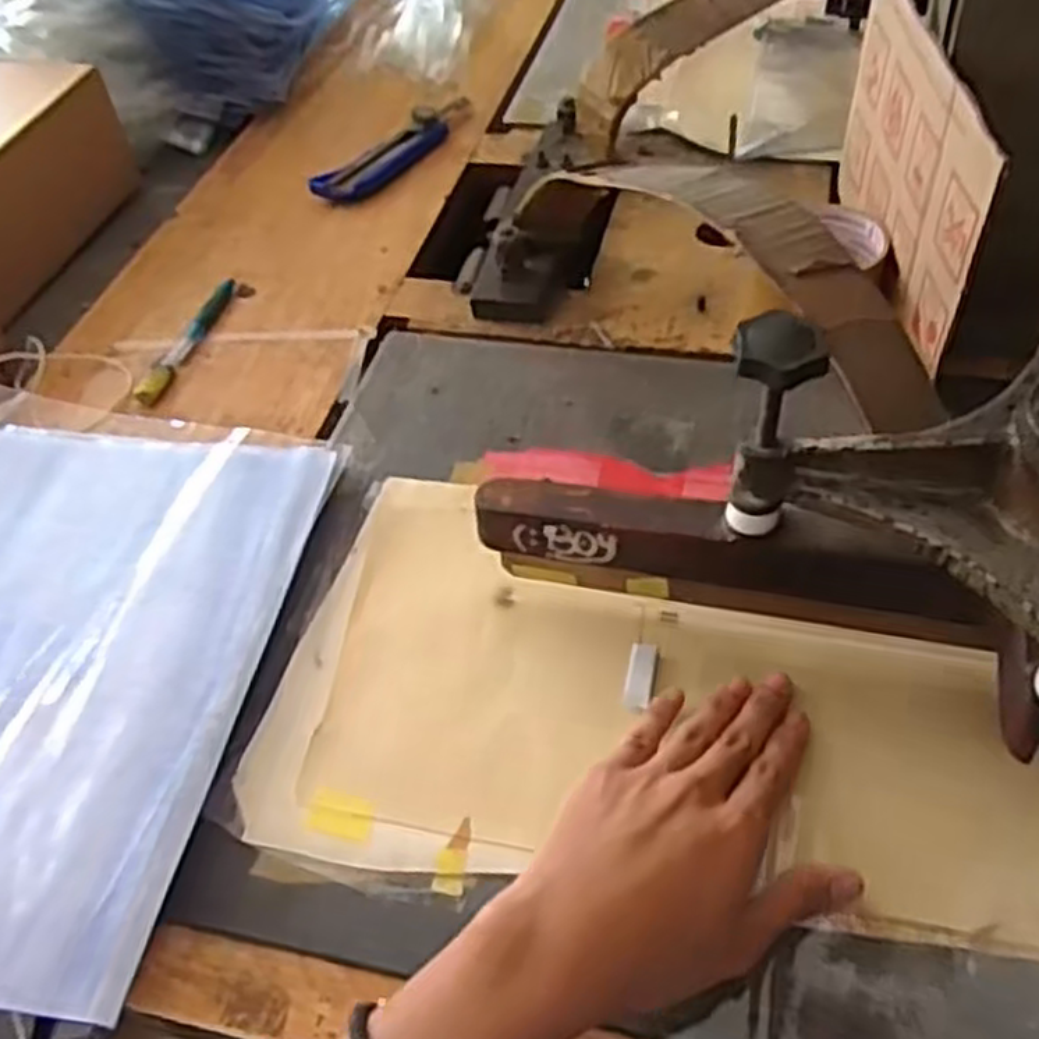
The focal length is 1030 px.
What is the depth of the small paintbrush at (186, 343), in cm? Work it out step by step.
Edges: (233, 278), (139, 404)
Real size across the view ≈ 10.6 cm
Size in pixels = sqrt((233 - 139)^2 + (404 - 278)^2) = 157 px
Distance from the camera = focal length * real size / size in pixels = 1030 * 10.6 / 157 = 69.5 cm
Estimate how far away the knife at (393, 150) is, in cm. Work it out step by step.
Edges: (322, 199), (469, 101)
Real size across the view ≈ 14.7 cm
Size in pixels = sqrt((469 - 322)^2 + (199 - 101)^2) = 177 px
Distance from the camera = focal length * real size / size in pixels = 1030 * 14.7 / 177 = 85.5 cm
